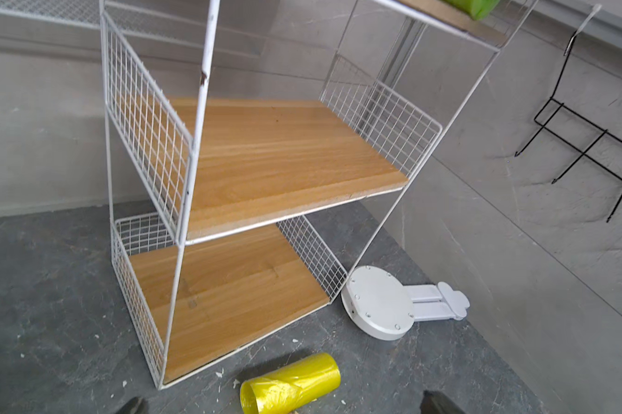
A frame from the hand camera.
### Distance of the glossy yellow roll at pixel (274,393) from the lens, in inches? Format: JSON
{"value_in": 14.5}

